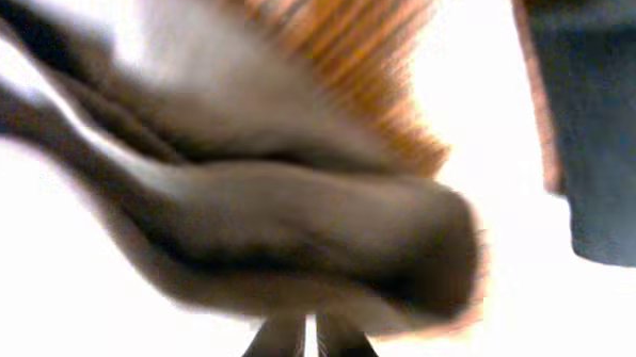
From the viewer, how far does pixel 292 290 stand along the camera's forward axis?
11.3 cm

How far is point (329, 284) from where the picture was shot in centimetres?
11.5

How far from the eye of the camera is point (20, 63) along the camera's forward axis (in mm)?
73

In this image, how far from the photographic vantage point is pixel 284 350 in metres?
0.061
